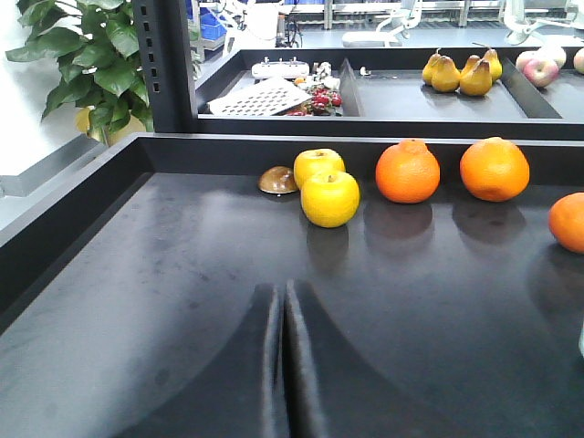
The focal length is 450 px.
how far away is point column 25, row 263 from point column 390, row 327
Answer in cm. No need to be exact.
43 cm
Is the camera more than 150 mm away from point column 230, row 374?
No
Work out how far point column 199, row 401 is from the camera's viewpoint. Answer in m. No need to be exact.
0.07 m
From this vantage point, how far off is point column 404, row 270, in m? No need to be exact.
0.56 m
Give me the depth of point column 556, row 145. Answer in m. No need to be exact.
0.72 m
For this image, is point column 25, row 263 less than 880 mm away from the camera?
Yes
